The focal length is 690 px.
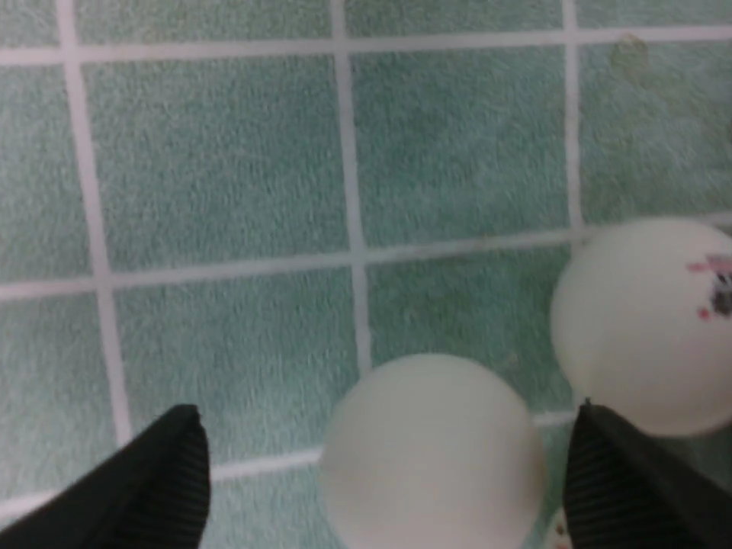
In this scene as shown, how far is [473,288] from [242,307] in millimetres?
47

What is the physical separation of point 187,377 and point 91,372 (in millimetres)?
17

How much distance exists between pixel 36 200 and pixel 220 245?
32 mm

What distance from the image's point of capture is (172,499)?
0.325 ft

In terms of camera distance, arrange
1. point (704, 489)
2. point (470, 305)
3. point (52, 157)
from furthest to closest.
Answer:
1. point (470, 305)
2. point (52, 157)
3. point (704, 489)

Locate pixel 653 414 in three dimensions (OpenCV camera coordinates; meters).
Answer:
(0.051, 0.025, 0.122)

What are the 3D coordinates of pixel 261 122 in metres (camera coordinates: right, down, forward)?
(-0.020, -0.028, 0.129)

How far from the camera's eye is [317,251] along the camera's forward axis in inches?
5.28

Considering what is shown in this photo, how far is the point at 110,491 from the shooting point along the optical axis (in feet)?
0.284

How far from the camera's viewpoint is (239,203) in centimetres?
13.0

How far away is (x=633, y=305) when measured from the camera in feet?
0.388

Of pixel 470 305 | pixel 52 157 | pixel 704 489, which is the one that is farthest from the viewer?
pixel 470 305

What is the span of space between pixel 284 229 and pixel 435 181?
0.104 ft

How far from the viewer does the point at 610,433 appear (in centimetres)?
10.1

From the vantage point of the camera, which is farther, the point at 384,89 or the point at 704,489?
the point at 384,89

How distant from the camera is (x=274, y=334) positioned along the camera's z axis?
13.4cm

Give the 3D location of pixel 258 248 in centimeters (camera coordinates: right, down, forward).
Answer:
(-2.0, -0.5, 13.2)

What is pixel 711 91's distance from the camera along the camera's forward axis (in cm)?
14.8

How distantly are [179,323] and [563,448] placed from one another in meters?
0.086

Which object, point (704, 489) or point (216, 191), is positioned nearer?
point (704, 489)

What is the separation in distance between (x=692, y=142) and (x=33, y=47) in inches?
5.16

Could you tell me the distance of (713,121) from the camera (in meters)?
0.149
